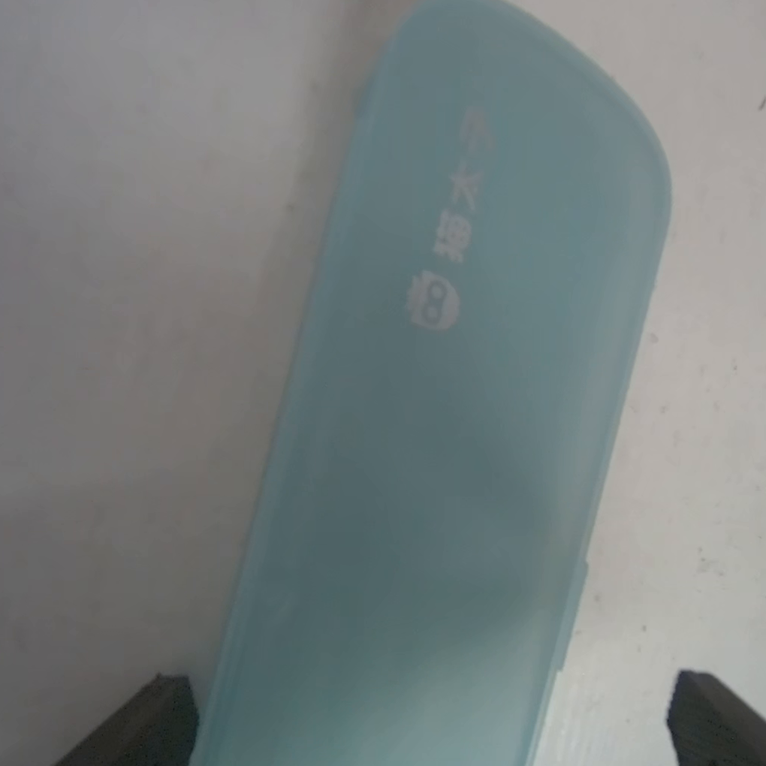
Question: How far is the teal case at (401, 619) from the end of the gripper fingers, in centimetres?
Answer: 1.7 centimeters

